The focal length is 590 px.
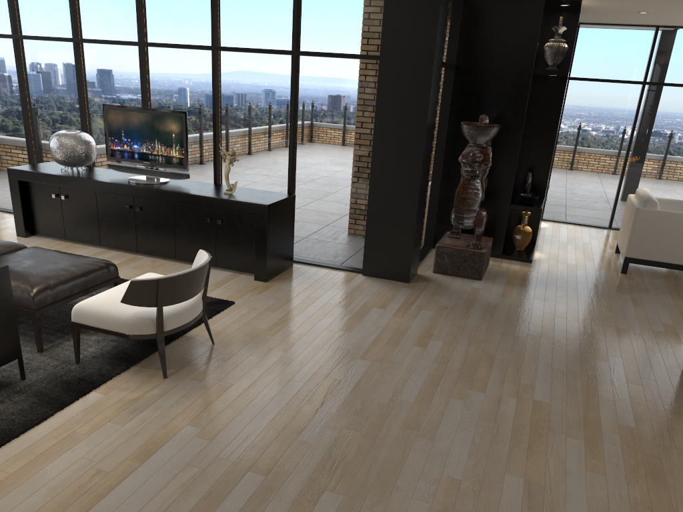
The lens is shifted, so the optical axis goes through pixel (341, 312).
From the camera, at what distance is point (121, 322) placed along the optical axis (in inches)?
142

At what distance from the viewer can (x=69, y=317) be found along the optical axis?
452cm

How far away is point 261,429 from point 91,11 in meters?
5.20

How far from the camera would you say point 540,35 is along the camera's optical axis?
622cm

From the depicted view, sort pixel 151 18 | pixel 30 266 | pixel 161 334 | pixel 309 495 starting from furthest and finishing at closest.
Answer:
1. pixel 151 18
2. pixel 30 266
3. pixel 161 334
4. pixel 309 495

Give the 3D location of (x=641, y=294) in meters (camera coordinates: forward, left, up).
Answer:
(5.97, -3.05, 0.18)

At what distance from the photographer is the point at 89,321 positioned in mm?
3670

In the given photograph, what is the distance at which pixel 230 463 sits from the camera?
2.98 meters

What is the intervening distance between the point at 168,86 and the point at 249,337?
3.24m

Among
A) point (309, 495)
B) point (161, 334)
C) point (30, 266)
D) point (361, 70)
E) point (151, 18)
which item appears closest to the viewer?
point (309, 495)

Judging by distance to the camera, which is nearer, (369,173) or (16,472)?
(16,472)

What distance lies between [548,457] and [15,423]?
114 inches

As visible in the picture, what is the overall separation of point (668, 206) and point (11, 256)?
696 cm

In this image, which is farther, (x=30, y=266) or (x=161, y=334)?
(x=30, y=266)

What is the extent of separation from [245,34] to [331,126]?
1206 millimetres

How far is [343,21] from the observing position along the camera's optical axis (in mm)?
5306

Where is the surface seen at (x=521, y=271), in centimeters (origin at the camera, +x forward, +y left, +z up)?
(646, -198, 45)

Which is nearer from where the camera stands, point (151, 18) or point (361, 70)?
point (361, 70)

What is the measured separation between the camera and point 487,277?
20.2 feet

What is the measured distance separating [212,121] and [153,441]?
398cm

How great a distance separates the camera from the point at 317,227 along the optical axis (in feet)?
19.9

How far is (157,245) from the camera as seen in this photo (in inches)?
235

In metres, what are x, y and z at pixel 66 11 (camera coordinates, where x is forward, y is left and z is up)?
(6.22, 2.91, 3.18)
